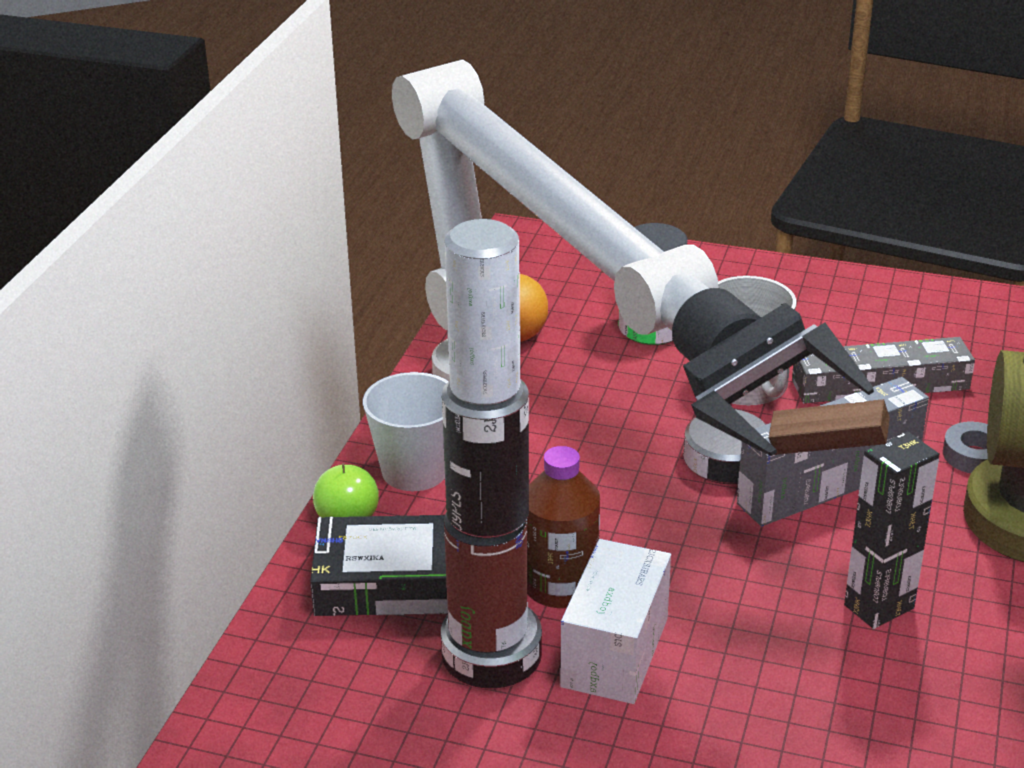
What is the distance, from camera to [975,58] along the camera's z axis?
286.2cm

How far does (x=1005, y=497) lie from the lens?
156.4cm

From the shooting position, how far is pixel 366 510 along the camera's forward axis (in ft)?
5.154

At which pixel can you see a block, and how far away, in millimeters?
(829, 427), 1264 millimeters

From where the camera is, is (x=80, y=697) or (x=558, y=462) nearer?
(x=558, y=462)

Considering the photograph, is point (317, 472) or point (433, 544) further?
point (317, 472)

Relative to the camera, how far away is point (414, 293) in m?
3.425

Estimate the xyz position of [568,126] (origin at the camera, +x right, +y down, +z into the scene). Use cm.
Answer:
(13.4, -61.2, 404.7)

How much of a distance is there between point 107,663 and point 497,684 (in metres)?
0.515

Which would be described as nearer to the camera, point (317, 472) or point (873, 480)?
point (873, 480)

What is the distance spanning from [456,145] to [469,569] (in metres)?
0.464

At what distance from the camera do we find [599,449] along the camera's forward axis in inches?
66.68

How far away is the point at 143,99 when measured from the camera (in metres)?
2.611

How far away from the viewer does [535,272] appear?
77.91 inches

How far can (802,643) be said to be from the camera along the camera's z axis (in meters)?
1.461

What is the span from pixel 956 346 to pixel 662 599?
518mm

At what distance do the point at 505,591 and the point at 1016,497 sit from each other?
1.647ft

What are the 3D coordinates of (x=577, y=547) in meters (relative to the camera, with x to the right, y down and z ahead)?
(0.056, 0.141, 1.465)
